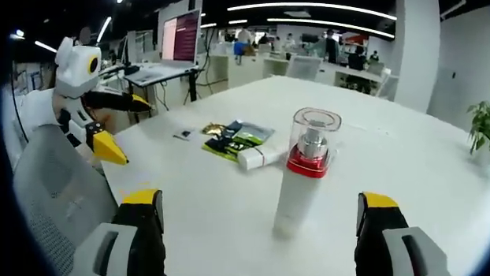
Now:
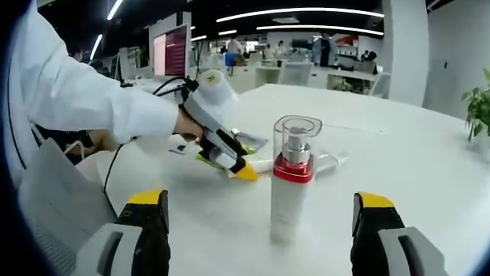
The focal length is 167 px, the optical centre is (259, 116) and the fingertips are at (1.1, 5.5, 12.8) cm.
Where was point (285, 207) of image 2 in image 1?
[295, 202]
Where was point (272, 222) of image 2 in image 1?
[277, 216]
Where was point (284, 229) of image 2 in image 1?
[288, 224]
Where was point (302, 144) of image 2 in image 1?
[319, 138]
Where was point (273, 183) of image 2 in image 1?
[285, 176]
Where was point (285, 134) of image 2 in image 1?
[304, 126]
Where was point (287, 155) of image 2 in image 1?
[303, 148]
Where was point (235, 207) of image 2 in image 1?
[238, 199]
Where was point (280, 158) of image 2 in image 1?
[295, 151]
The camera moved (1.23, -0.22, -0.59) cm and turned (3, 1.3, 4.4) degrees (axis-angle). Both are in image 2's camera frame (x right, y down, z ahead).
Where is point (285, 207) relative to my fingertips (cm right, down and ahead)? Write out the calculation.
Same point in image 1: (295, 202)
Lens distortion: too large to triangulate
Depth ≈ 15.3 cm
Right of the camera ≈ 2.7 cm
Down from the camera ≈ 9.4 cm
Offset = (right, down, depth) − fingertips = (2.7, 9.4, 15.3) − (1.1, 5.5, 12.8) = (1.6, 3.9, 2.5) cm
Would the fingertips close on that exact spot? no
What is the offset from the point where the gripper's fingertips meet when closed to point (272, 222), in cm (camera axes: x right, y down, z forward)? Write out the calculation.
Same point in image 1: (277, 216)
Lens distortion: too large to triangulate
Depth ≈ 17.7 cm
Right of the camera ≈ 1.7 cm
Down from the camera ≈ 13.2 cm
Offset = (right, down, depth) − fingertips = (1.7, 13.2, 17.7) − (1.1, 5.5, 12.8) = (0.6, 7.7, 4.9) cm
Would the fingertips close on that exact spot? no
